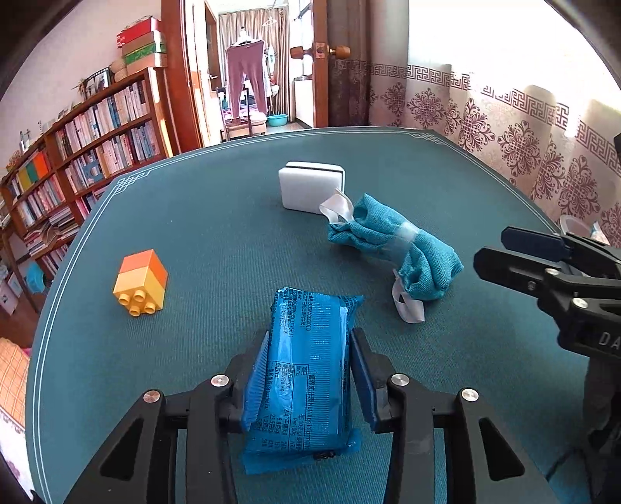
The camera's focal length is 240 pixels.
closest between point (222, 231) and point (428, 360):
point (428, 360)
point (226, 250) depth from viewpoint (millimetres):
202
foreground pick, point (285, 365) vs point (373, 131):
point (285, 365)
